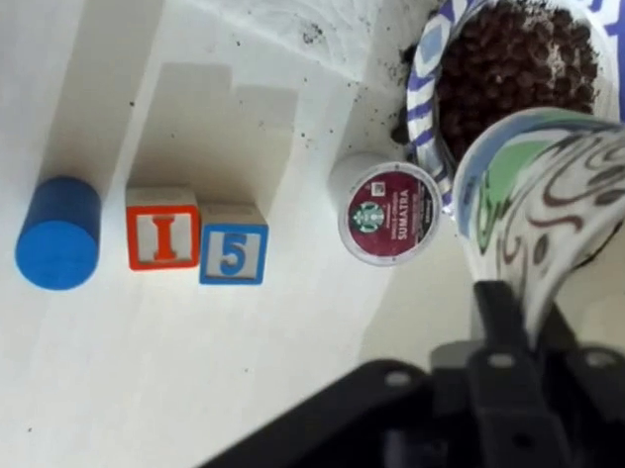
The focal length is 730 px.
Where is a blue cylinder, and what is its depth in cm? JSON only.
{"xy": [57, 243], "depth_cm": 27.6}
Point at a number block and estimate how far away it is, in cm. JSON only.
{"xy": [234, 226], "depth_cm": 32.2}
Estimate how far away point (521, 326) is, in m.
0.147
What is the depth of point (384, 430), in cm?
11.2
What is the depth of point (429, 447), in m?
0.122
